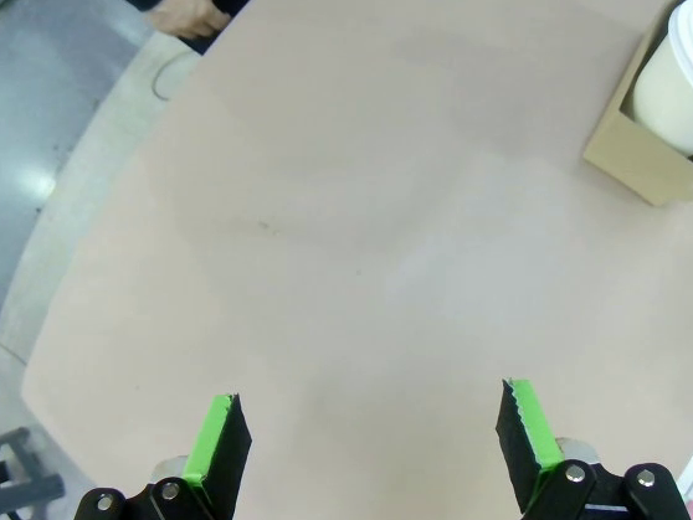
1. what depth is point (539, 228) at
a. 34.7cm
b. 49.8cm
a
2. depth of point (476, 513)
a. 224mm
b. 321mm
b
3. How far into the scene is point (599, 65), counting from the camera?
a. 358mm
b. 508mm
a
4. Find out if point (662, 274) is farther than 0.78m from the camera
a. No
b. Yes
a
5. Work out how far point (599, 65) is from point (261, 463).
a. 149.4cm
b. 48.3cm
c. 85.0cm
b
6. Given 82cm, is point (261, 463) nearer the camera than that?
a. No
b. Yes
b
